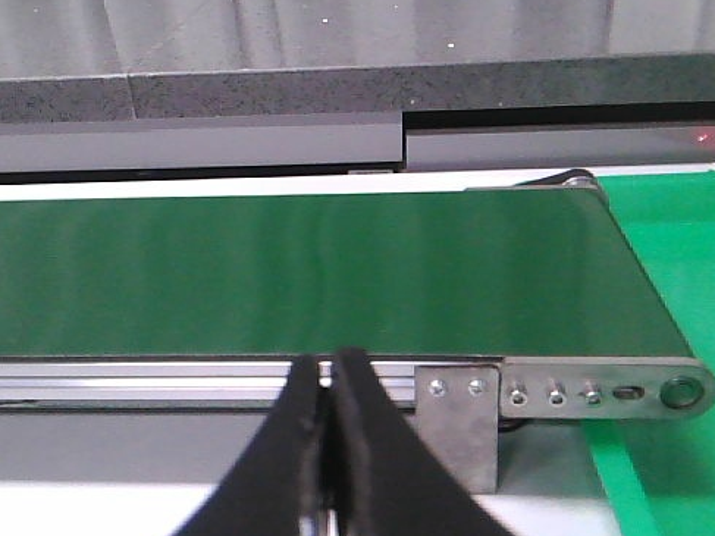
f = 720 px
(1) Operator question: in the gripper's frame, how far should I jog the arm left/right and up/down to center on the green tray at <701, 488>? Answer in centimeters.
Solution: The alignment correction needed for the green tray at <701, 488> in the gripper frame is 15.5 centimeters to the right and 14.7 centimeters down.
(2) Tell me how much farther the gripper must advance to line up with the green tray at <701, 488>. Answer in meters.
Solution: 0.150 meters or so.
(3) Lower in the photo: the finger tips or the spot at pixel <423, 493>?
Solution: The spot at pixel <423, 493> is lower in the photo.
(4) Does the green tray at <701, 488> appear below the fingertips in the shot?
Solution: Yes.
